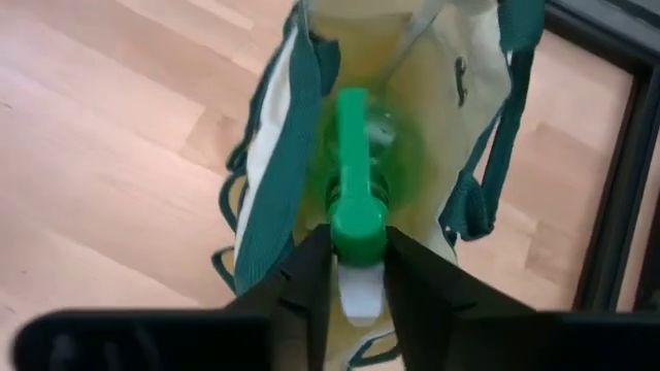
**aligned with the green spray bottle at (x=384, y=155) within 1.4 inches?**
yes

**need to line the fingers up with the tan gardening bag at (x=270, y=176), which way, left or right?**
left

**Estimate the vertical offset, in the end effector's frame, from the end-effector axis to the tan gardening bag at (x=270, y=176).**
0.6 inches up

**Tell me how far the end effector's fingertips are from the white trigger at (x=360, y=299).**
roughly 0.7 inches

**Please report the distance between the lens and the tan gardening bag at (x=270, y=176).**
roughly 4.7 inches

